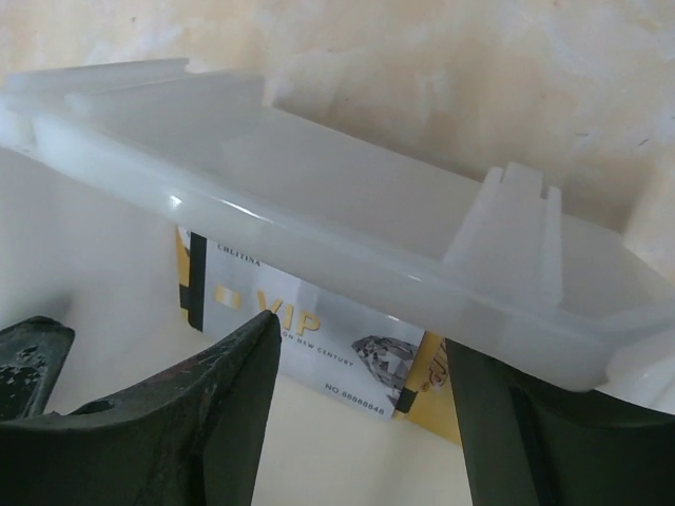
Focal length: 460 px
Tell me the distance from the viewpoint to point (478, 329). 7 cm.
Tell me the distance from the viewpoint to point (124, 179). 8 cm.
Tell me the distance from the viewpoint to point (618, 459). 5 cm.
